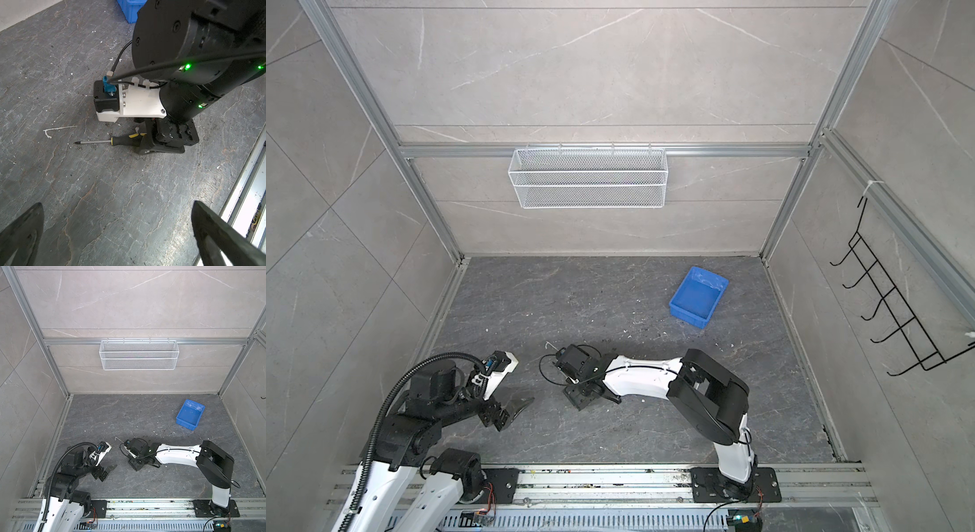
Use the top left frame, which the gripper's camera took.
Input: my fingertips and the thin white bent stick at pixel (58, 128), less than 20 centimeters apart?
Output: no
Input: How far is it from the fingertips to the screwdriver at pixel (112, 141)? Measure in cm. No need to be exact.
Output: 20
